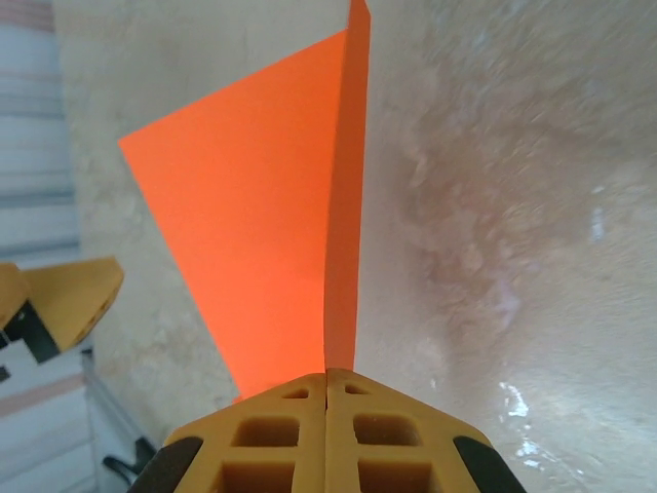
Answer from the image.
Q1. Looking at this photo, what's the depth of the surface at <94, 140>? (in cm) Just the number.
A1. 43.8

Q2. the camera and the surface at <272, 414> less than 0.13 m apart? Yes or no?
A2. Yes

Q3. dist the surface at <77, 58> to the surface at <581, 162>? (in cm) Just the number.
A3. 49.4

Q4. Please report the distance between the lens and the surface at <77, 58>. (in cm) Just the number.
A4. 43.2

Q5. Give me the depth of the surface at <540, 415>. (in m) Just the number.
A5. 0.159

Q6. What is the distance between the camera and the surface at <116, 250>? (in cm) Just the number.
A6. 44.8

